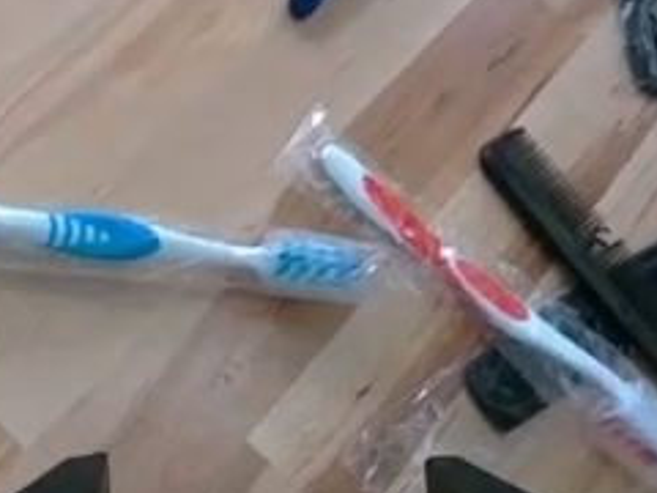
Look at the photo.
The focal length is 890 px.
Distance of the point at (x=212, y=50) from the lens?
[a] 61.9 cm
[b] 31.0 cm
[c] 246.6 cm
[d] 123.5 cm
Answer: b
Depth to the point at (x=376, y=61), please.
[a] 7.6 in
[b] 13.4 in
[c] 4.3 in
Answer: b
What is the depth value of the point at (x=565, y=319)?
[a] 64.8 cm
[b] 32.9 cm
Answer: b
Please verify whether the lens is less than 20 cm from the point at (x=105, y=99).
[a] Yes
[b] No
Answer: b
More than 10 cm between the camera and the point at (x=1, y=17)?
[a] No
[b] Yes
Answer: b
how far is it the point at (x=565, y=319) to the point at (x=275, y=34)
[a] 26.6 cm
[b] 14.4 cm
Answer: b
